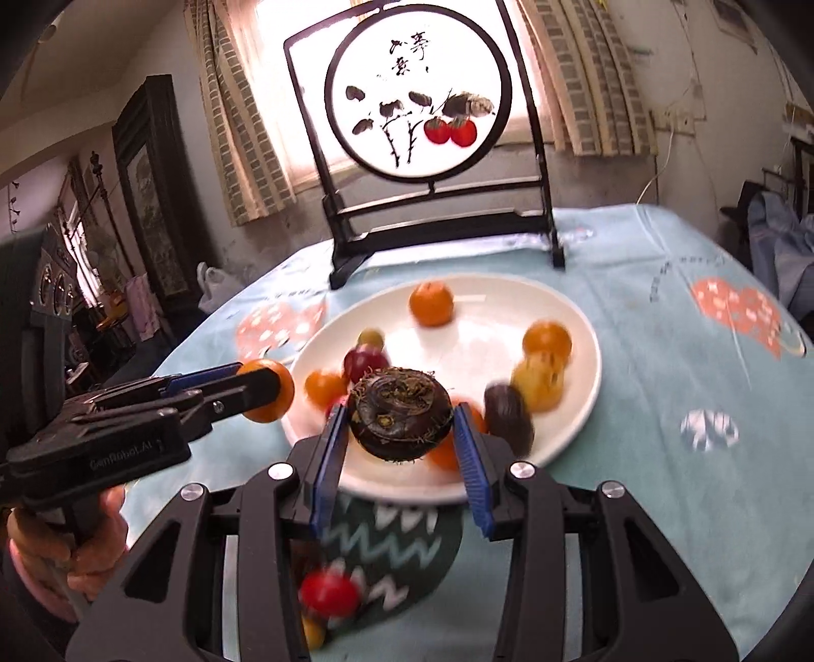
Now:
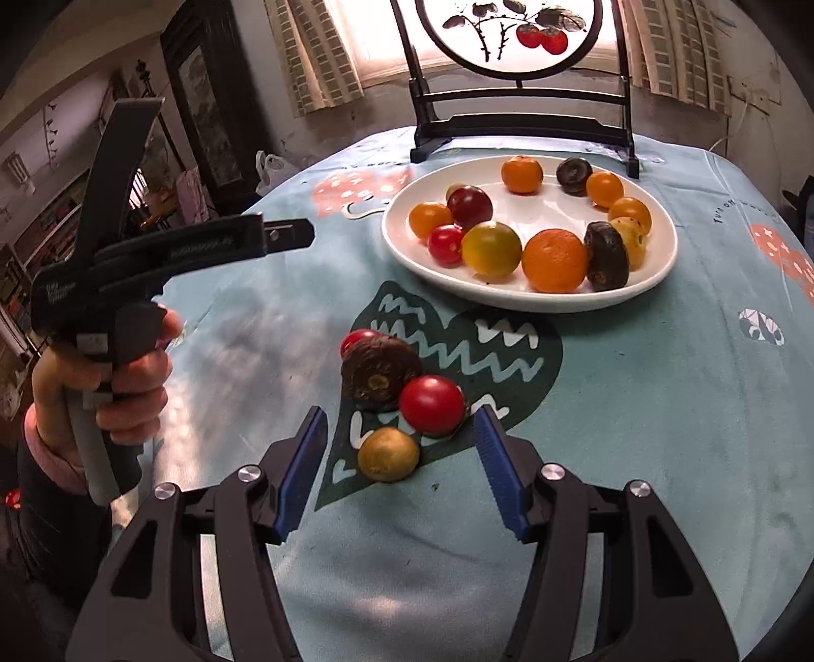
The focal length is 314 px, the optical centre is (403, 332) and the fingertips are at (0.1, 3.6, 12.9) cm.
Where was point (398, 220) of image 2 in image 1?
[300, 384]
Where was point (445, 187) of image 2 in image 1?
[353, 332]
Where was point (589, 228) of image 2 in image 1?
[485, 395]
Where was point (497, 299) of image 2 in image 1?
[387, 498]
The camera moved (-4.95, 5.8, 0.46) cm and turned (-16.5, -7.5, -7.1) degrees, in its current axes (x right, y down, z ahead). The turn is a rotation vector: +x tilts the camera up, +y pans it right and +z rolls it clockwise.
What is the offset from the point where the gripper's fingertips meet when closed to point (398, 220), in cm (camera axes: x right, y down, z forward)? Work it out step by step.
Same point in image 1: (300, 384)
Lens distortion: too large to triangulate
Estimated depth ~ 26.9 cm
Right of the camera ~ -0.4 cm
Down from the camera ~ -10.1 cm
Offset = (right, down, depth) - fingertips = (-0.4, -10.1, 26.9) - (0.1, 3.6, 12.9) = (-0.5, -13.7, 14.0) cm
Between the fingers? no
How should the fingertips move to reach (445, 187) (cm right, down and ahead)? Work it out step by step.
Same point in image 1: (353, 332)
Lens distortion: too large to triangulate
Estimated depth ~ 31.0 cm
Right of the camera ~ 4.5 cm
Down from the camera ~ -15.6 cm
Offset = (right, down, depth) - fingertips = (4.5, -15.6, 31.0) - (0.1, 3.6, 12.9) = (4.4, -19.2, 18.1) cm
Between the fingers? no
